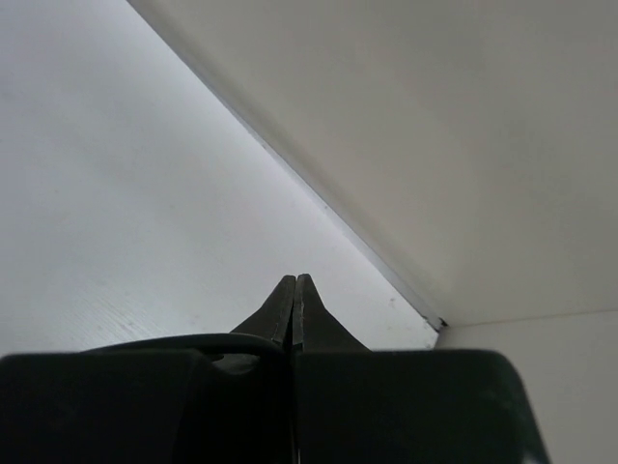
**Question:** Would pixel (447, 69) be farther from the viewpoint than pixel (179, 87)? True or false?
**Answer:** False.

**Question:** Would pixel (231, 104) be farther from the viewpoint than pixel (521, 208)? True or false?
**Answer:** True.

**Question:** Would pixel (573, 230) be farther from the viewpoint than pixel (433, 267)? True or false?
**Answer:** False.

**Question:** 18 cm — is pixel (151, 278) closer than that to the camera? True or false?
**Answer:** False.

